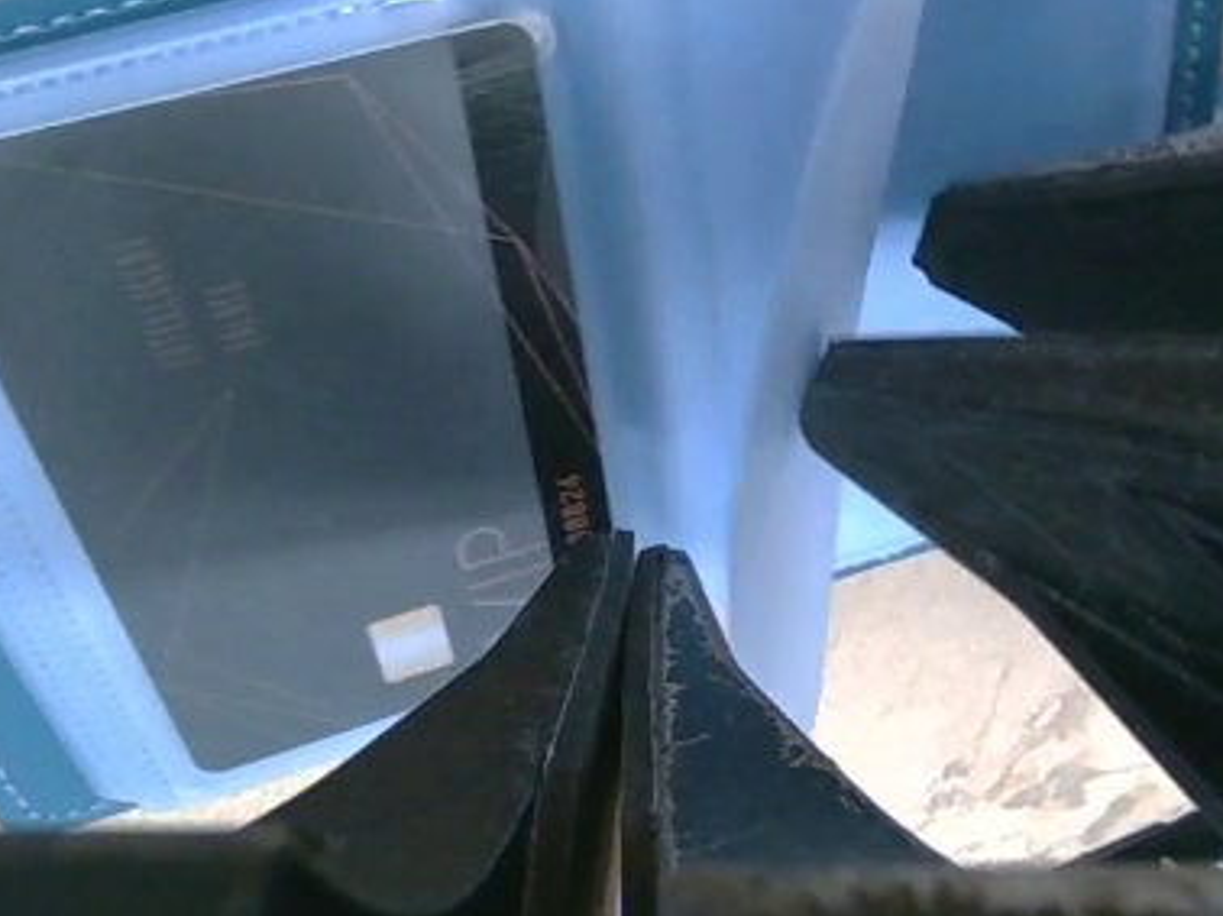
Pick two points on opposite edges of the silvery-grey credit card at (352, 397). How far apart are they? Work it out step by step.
Actual size ≈ 5.4 cm
Opposite edges: (45, 469), (578, 345)
Size in the image = √((578 − 45)² + (469 − 345)²) = 547 px
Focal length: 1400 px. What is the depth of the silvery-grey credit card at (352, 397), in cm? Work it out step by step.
Distance from the camera = focal length × actual size ÷ size in the image = 1400 × 5.4 ÷ 547 = 13.8 cm
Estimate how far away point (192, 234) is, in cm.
12.8
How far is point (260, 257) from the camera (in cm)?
13.1
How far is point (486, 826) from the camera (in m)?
0.07
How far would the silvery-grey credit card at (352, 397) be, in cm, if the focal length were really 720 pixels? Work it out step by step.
Distance from the camera = focal length × actual size ÷ size in the image = 720 × 5.4 ÷ 547 = 7.1 cm
